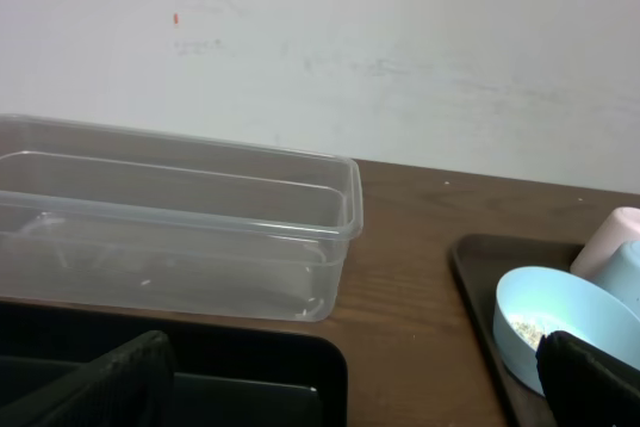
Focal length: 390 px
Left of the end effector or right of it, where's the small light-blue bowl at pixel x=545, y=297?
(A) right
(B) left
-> A
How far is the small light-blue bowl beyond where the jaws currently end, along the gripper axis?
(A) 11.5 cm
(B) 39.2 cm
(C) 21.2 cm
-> C
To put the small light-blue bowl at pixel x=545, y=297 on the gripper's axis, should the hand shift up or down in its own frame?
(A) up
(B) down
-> B
